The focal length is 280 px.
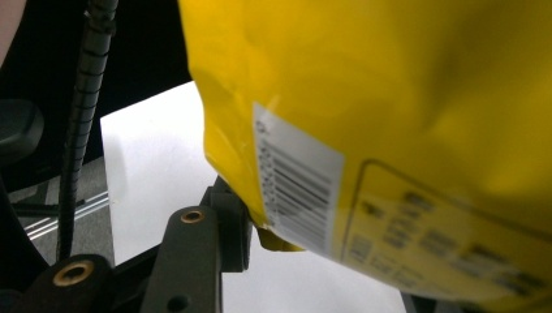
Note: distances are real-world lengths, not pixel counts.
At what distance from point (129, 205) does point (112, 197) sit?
2.6 cm

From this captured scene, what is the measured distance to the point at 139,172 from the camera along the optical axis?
288mm

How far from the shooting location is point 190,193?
25.8cm

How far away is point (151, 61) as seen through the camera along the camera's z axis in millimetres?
850

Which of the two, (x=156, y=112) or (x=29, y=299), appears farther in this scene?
(x=156, y=112)

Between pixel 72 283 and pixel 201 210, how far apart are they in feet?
0.111

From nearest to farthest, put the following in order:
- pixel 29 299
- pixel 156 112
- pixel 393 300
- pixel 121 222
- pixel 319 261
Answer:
pixel 29 299 → pixel 393 300 → pixel 319 261 → pixel 121 222 → pixel 156 112

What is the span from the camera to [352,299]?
17.8 cm

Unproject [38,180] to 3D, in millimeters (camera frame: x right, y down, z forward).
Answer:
(-954, 98, 1130)

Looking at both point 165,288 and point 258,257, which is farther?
point 258,257

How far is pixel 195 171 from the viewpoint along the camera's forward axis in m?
0.275

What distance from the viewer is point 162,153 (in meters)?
0.300

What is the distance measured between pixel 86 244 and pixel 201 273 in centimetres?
124.8

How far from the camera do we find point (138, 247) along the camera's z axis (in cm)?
23.0

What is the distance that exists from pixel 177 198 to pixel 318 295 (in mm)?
147

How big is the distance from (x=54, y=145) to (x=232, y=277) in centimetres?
116.5

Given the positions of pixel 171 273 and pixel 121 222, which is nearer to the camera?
pixel 171 273

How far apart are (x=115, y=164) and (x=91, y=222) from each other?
1013mm

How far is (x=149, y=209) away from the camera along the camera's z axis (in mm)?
255

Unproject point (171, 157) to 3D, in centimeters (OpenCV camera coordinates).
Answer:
(-10.8, 0.1, 29.4)

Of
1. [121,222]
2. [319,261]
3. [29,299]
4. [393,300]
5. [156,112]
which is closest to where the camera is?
[29,299]

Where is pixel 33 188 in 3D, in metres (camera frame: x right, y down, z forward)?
(-1.038, 0.138, 1.203)

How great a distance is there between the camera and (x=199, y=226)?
77 millimetres
